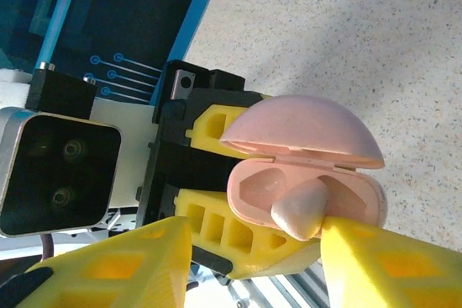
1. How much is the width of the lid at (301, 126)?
1.9 centimetres.
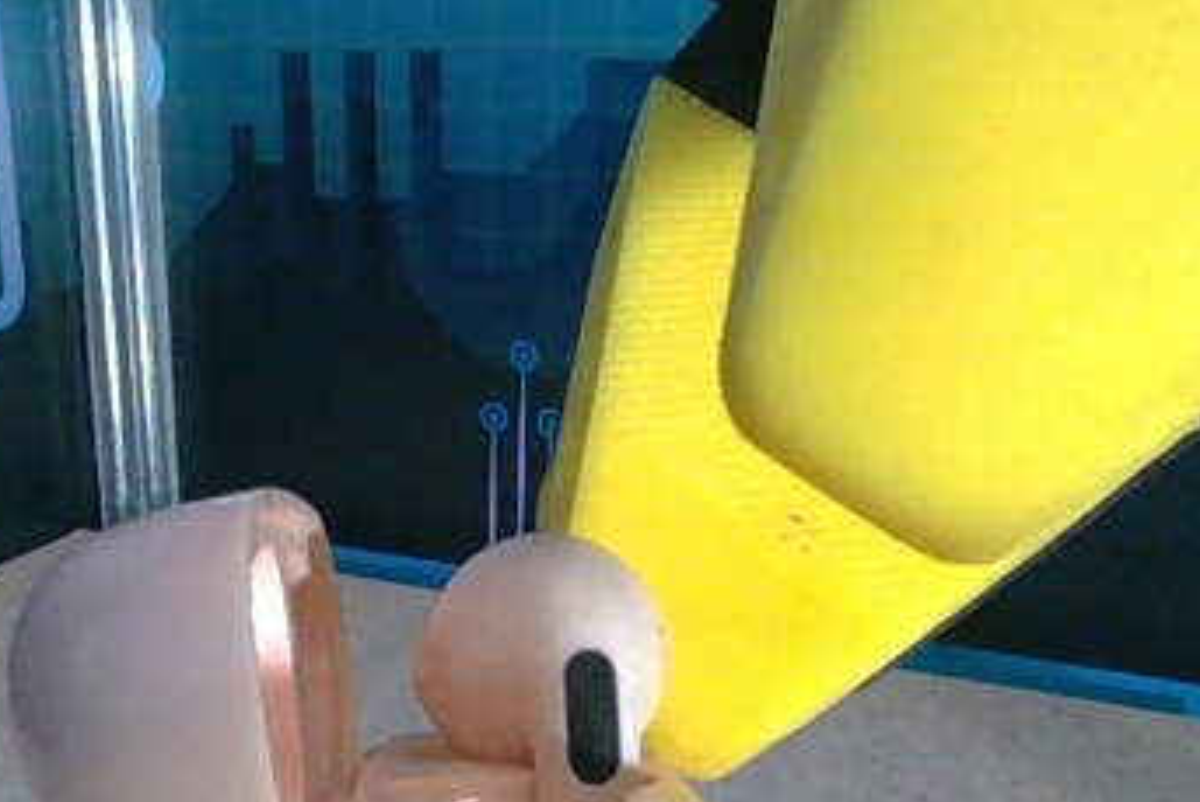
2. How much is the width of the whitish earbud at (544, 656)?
1.5 centimetres.
